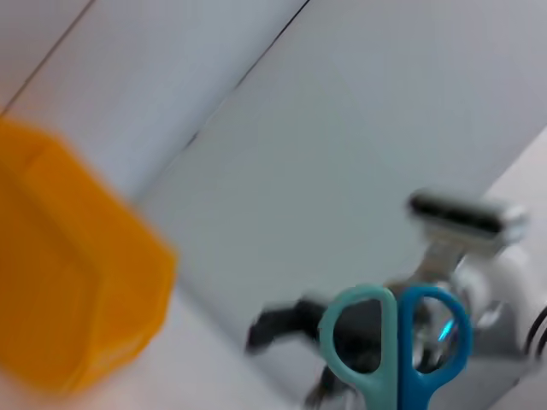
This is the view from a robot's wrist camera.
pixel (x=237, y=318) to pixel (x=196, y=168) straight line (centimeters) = 25.8
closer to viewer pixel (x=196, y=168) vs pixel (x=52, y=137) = pixel (x=52, y=137)
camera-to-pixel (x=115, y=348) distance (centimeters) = 42.5
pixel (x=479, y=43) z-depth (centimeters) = 77.2
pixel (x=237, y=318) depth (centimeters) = 84.8
